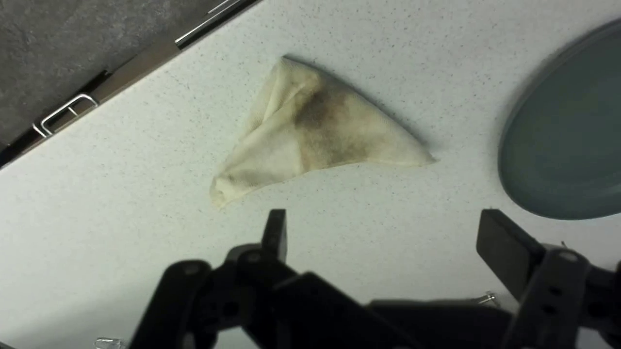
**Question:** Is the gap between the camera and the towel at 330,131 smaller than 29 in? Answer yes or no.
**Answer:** yes

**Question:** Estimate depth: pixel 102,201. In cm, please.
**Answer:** approximately 48.3 cm

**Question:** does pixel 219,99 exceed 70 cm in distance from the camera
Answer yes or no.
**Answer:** no

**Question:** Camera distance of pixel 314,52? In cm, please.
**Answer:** approximately 36.3 cm

